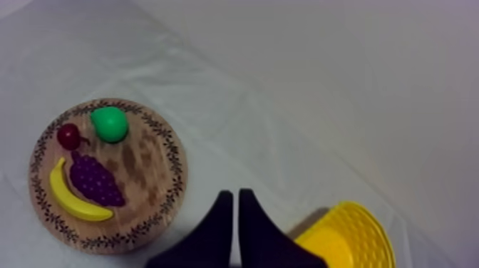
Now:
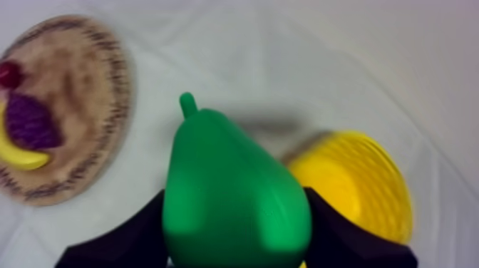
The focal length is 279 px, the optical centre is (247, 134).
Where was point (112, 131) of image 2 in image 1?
[174, 200]
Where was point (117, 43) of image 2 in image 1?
[174, 132]
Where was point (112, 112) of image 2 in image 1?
[174, 186]
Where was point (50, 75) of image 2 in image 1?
[112, 146]
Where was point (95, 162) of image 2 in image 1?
[157, 223]
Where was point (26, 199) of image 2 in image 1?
[84, 246]
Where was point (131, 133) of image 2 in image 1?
[187, 203]
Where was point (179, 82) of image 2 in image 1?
[223, 169]
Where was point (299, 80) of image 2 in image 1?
[304, 172]
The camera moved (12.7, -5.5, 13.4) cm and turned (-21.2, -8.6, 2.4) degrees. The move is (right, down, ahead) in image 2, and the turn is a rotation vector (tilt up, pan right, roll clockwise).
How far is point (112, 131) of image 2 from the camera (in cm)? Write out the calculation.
Same point in image 1: (174, 200)
Lens distortion: too large to triangulate
Depth ≈ 34.1 cm
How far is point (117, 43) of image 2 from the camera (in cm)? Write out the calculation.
Same point in image 1: (174, 132)
Lens distortion: too large to triangulate
Depth ≈ 36.1 cm
